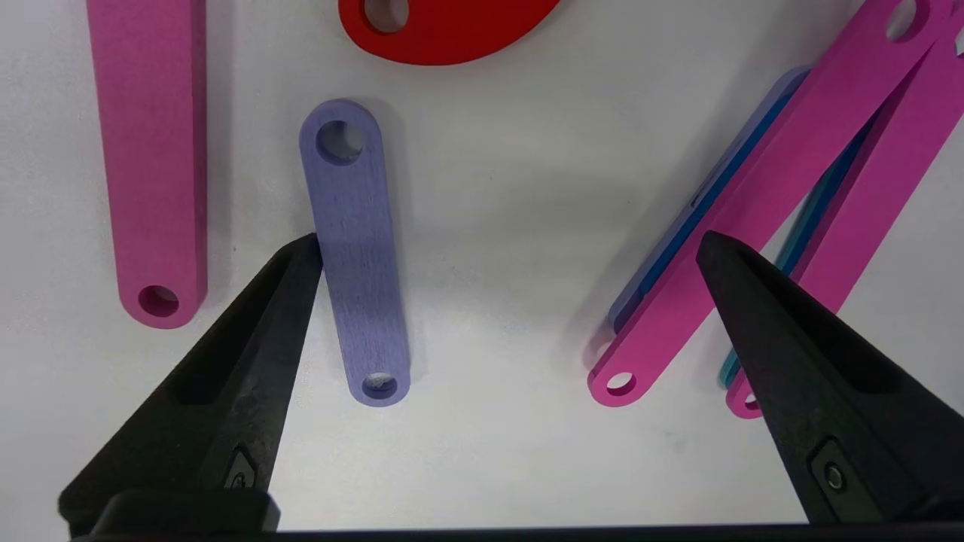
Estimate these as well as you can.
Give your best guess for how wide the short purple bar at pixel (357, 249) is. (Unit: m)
Approx. 0.018m.

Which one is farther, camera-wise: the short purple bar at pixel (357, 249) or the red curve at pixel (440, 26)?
The short purple bar.

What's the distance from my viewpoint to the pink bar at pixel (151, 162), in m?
Approx. 0.103m.

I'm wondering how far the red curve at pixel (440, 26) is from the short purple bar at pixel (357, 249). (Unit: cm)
Approx. 5.4cm.

